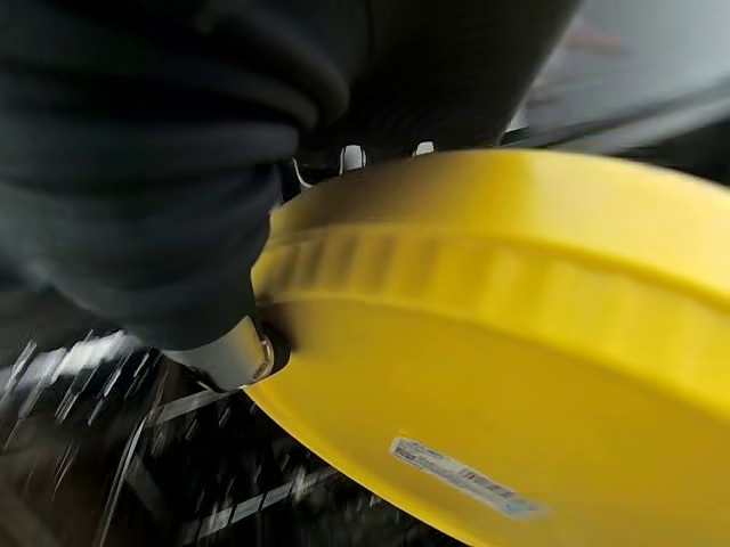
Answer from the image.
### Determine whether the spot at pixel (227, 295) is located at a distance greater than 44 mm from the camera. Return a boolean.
true

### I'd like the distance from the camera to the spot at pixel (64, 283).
approximately 60 mm

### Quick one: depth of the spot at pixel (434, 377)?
approximately 105 mm

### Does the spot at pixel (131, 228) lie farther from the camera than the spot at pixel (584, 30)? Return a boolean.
false

